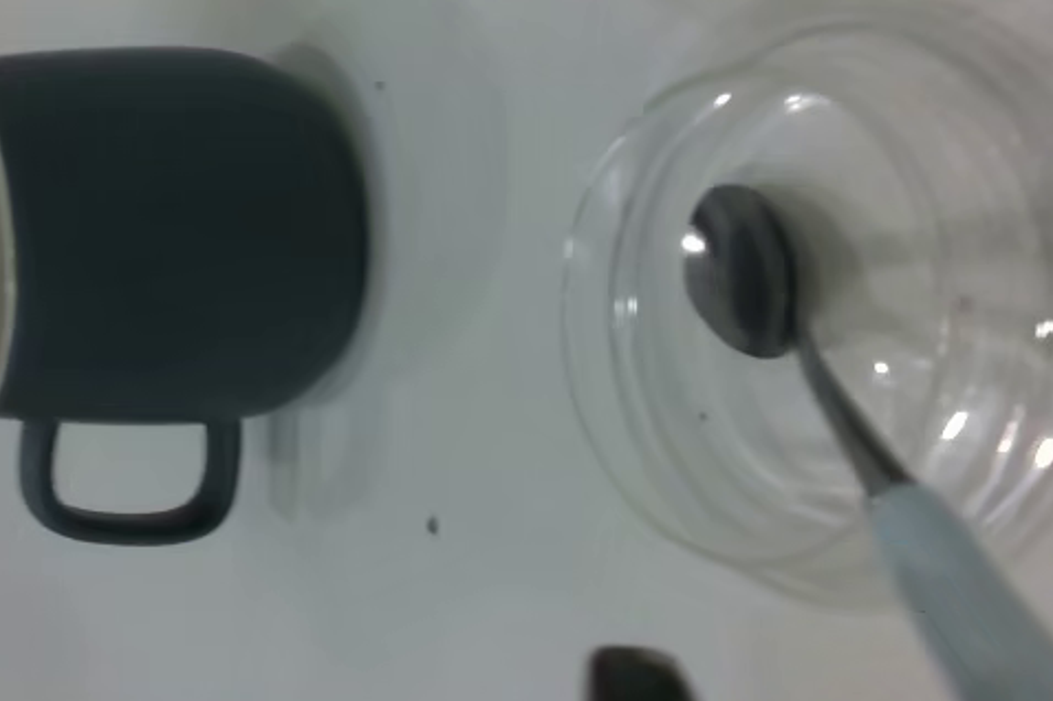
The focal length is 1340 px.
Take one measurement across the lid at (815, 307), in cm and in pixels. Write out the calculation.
Real size ≈ 8.9 cm
Opposite edges: (815, 18), (815, 598)
Size in pixels = 598 - 18 = 580 px
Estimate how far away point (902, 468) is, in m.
0.196
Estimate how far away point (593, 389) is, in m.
0.253
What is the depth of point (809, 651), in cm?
21.5
